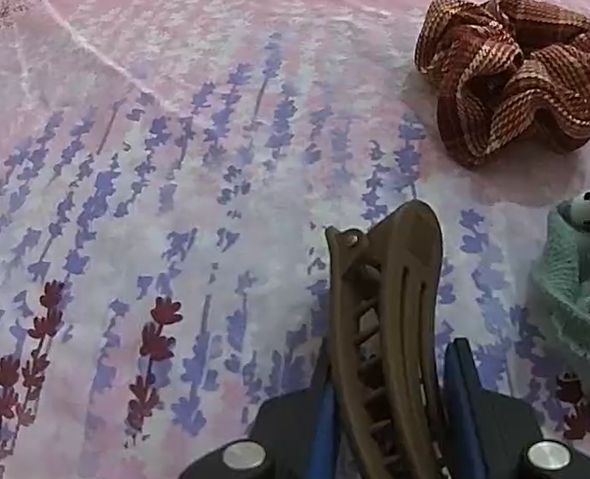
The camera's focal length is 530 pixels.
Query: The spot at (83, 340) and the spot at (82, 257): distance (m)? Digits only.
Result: 0.030
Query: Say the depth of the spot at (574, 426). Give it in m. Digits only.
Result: 0.121
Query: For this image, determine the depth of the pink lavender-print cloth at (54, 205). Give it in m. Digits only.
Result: 0.178
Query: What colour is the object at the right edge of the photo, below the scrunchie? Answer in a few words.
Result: Pale green
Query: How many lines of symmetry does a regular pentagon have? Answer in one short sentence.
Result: A regular pentagon has five lines of symmetry.
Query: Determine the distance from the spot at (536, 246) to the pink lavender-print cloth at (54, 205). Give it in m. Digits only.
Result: 0.168
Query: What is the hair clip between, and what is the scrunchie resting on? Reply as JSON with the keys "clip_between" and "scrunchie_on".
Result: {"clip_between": "the gripper's jaws", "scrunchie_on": "the floral cloth"}
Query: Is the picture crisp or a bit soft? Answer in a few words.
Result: A bit soft and grainy
